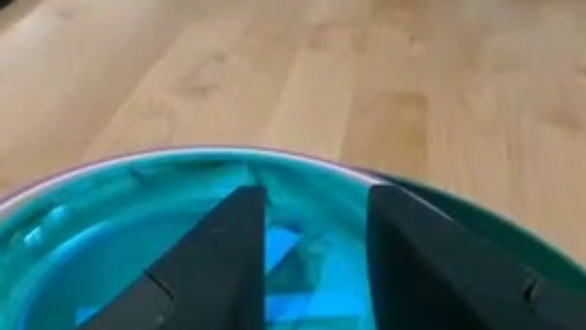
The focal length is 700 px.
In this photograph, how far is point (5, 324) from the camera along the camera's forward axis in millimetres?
219

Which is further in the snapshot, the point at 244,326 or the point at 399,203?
the point at 399,203

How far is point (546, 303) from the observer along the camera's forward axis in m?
0.072

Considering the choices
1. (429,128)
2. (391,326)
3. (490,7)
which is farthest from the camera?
(490,7)

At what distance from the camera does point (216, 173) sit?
0.291 meters

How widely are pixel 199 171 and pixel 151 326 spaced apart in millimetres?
229

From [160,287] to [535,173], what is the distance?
35.4cm

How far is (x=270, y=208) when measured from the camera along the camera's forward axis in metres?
0.281

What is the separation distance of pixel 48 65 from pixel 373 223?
423 mm

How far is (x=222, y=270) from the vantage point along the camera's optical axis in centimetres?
7.6

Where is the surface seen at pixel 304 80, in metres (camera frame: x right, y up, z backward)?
(0.007, 0.058, -0.478)

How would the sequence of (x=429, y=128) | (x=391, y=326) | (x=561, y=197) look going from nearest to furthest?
(x=391, y=326), (x=561, y=197), (x=429, y=128)

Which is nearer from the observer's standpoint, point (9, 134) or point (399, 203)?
point (399, 203)

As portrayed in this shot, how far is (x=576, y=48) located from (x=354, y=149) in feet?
0.780

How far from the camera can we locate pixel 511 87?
0.480 metres

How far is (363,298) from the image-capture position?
24.1cm

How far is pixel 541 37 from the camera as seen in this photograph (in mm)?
553

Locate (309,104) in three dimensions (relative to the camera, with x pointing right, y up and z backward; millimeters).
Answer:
(10, 39, -449)

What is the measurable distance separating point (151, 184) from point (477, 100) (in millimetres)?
257

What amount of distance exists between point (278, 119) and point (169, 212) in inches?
6.48

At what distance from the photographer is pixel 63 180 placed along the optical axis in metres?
0.276

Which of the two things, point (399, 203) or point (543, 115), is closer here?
point (399, 203)

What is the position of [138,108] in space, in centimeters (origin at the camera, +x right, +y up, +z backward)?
(-9.8, 3.6, -43.4)
